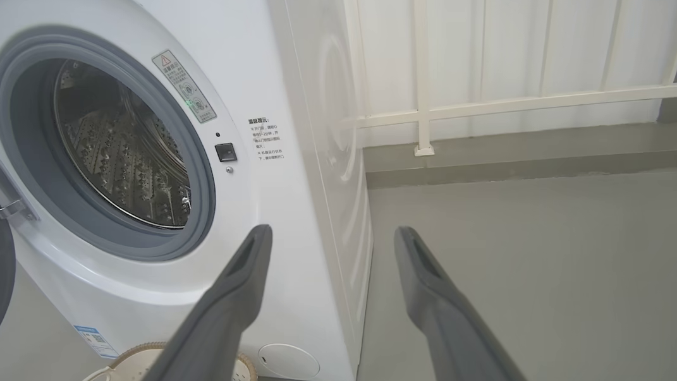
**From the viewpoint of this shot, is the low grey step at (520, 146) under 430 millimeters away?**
Nope

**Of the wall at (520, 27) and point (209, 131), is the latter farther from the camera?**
Nope

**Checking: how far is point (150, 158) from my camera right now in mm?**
685 millimeters

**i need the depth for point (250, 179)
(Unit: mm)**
360 millimeters

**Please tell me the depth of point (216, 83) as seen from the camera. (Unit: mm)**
291 millimeters

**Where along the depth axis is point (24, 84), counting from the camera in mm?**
360 millimeters

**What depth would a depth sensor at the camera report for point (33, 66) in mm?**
342 millimeters

